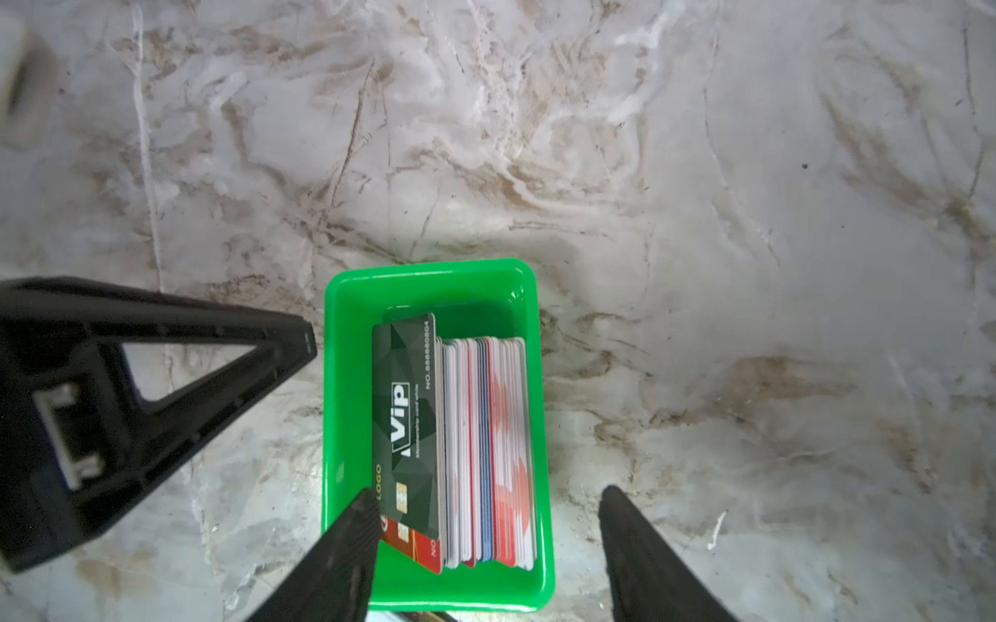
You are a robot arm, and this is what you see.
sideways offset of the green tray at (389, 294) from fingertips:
Left by 1.9 in.
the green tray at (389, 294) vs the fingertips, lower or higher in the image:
Higher.
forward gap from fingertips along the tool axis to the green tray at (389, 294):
3.7 in.
